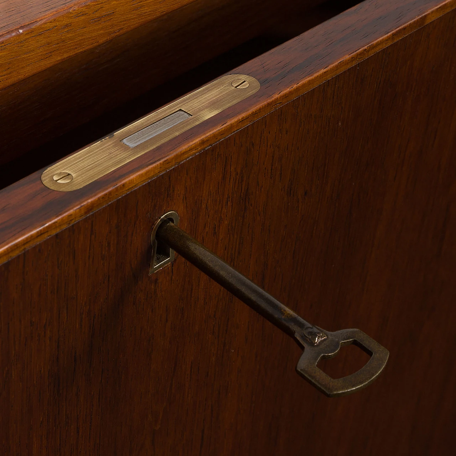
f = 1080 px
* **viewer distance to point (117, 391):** 28.3 centimeters
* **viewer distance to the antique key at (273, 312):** 25.4 centimeters
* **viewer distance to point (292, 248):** 32.6 centimeters
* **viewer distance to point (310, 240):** 33.3 centimeters
